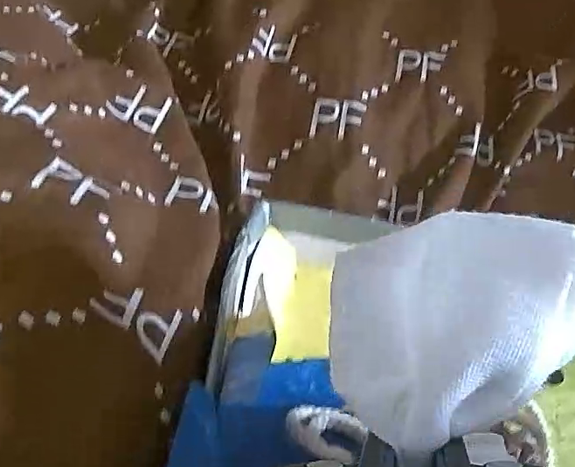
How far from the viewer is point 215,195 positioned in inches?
14.03

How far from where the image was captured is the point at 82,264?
222 mm

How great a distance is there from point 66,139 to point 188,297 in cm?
10.0

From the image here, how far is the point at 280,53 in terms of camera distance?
0.422 metres

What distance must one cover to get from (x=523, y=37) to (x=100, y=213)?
36.1 centimetres

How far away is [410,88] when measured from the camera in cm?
42.1

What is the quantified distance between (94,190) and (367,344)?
154 millimetres

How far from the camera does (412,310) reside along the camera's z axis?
0.149 metres

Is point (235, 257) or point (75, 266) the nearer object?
point (75, 266)

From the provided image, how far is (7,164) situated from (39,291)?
8.0cm

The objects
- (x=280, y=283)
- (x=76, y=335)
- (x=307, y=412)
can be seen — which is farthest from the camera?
(x=280, y=283)

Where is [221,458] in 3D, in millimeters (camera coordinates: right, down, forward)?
(-22, 68, 192)

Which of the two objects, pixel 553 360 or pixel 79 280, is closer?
pixel 553 360

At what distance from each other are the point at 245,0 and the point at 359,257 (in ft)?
1.092

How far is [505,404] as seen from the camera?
0.130 meters

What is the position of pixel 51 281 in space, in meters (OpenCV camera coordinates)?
(-0.078, 0.014, 0.205)

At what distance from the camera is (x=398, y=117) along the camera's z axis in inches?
16.16

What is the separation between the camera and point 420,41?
444 mm

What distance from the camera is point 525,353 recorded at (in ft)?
0.431

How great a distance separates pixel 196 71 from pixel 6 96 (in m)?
0.154

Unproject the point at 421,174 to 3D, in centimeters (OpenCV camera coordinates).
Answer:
(8.3, -3.7, 40.0)

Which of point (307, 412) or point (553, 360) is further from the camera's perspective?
point (307, 412)

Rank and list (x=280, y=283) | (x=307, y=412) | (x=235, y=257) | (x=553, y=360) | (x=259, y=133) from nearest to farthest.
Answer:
1. (x=553, y=360)
2. (x=307, y=412)
3. (x=235, y=257)
4. (x=280, y=283)
5. (x=259, y=133)
